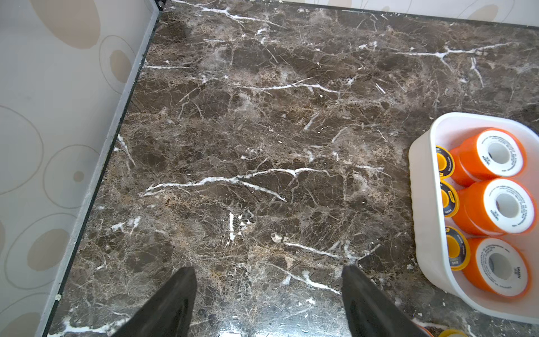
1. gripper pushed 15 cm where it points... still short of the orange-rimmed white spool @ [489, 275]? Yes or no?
No.
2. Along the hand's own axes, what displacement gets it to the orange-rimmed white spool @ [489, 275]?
It's 30.0 cm to the right, 14.8 cm down and 10.3 cm forward.
